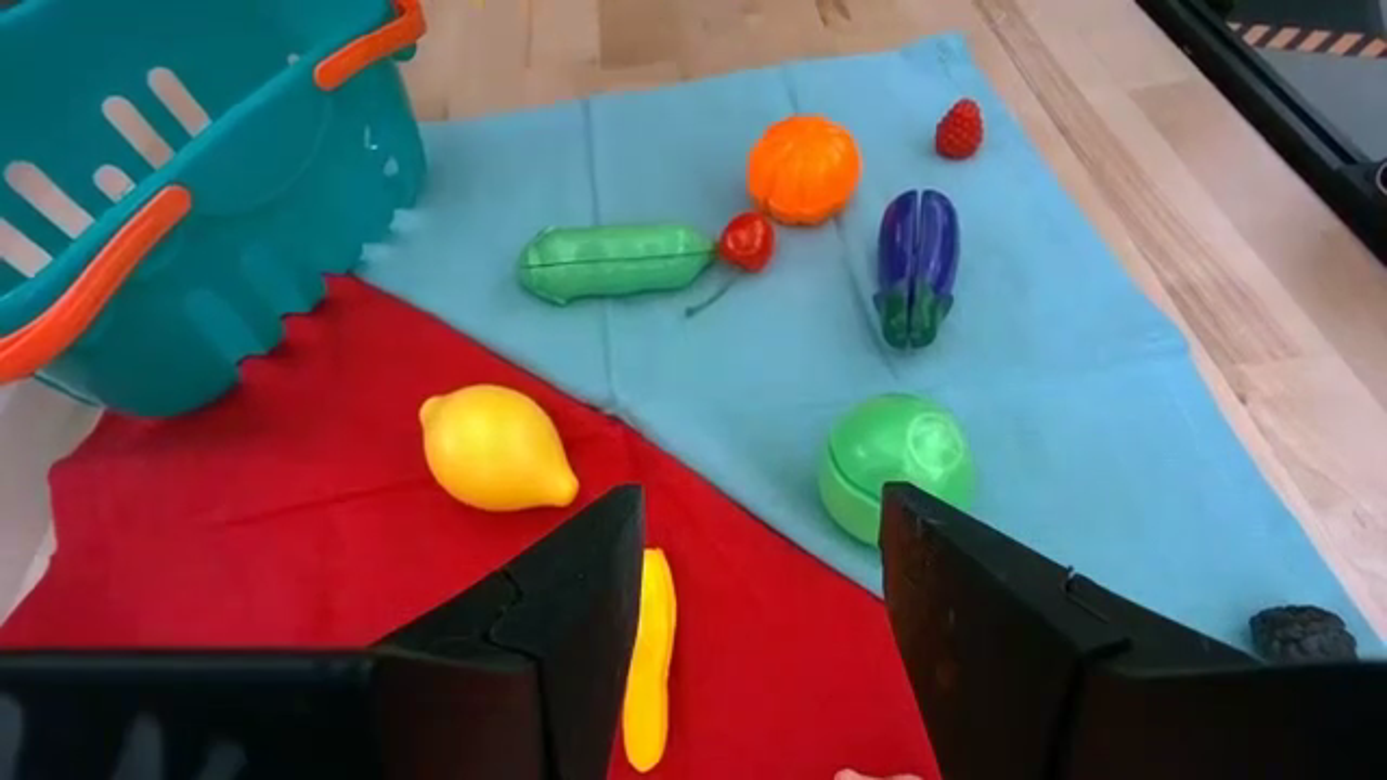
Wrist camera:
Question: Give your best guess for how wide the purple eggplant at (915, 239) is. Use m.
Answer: 0.031 m

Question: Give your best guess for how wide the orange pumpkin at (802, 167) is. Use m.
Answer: 0.051 m

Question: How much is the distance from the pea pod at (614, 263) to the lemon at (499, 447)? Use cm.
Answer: 10.1 cm

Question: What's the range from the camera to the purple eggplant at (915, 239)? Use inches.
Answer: 11.1 in

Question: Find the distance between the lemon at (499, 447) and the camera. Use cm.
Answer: 23.8 cm

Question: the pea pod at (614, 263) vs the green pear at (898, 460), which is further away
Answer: the pea pod

